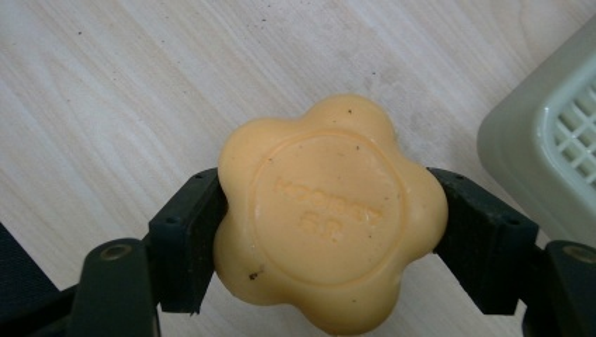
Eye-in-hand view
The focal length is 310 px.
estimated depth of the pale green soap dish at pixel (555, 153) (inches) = 4.4
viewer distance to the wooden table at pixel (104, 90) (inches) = 5.7
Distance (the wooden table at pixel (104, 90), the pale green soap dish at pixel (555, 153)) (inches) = 7.5
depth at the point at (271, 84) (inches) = 5.7
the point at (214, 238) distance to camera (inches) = 3.2
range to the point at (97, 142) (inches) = 5.6
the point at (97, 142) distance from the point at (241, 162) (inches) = 4.1
